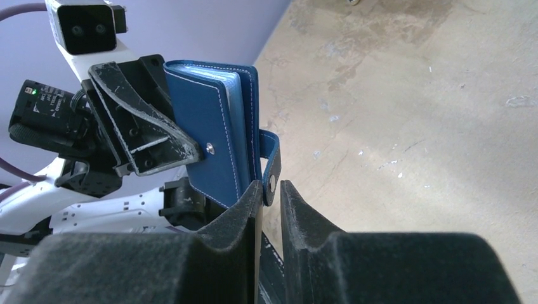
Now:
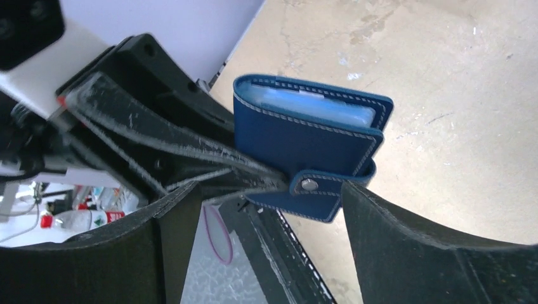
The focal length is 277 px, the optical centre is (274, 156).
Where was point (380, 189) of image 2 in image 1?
[370, 219]
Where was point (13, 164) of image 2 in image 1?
moved
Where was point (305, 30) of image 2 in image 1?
[289, 84]
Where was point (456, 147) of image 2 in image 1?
[433, 170]
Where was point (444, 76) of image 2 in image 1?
[412, 109]
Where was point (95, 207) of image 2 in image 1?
hidden
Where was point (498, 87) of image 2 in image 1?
[459, 112]
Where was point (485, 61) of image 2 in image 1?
[444, 92]
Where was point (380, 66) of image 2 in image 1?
[356, 106]
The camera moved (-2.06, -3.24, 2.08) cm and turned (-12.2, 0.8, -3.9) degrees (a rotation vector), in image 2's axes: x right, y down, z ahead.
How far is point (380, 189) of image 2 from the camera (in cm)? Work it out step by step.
Match in image 1: (370, 219)
Lens distortion: small
Corrected for the turn = (370, 219) rotated by (12.2, -0.8, 3.9) degrees = (361, 165)
Shift in y = 165 - 189 = -24 px
Pixels from centre = 165 - 156 = 9 px
Depth = (focal length * move down - pixels from centre * move ahead) / shift = (277 * (-3.24) - 9 * 2.08) / (-24) = (-897.48 - 18.72) / (-24) = -916.2 / (-24) = 38.2 cm
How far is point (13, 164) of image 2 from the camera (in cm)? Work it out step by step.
Match in image 1: it moved, so can't triangulate
Depth by eye ≈ 19.1 cm
